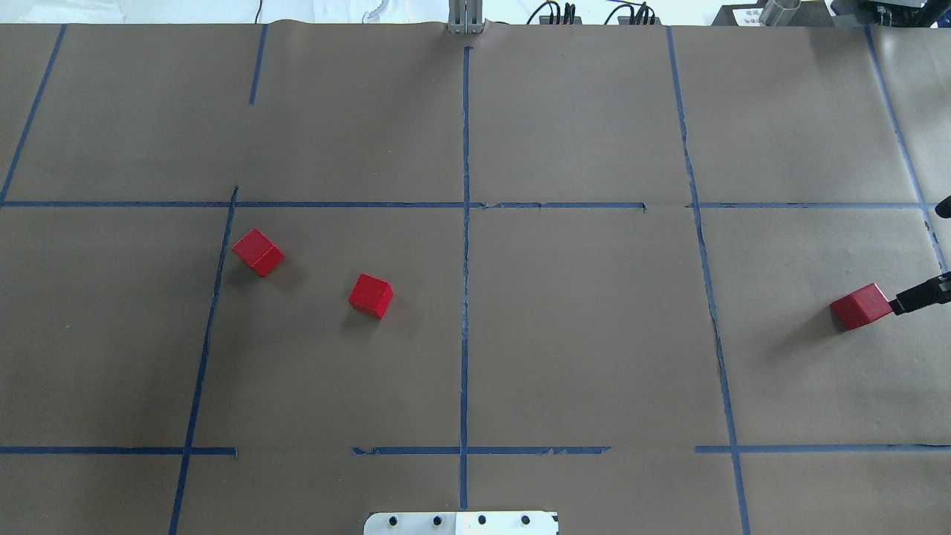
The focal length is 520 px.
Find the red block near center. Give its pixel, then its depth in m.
(371, 295), 0.786 m
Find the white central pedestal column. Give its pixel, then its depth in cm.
(398, 522), 71.1 cm
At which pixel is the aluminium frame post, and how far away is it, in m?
(464, 17), 0.993 m
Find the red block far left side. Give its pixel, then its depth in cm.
(264, 256), 81.6 cm
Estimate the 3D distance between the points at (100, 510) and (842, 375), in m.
1.099
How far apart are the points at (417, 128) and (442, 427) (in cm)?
52.5
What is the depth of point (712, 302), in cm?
83.5
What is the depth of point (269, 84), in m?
0.978
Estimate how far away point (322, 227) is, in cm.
88.4
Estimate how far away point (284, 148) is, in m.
0.932
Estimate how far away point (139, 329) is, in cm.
81.8
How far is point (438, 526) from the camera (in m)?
0.708
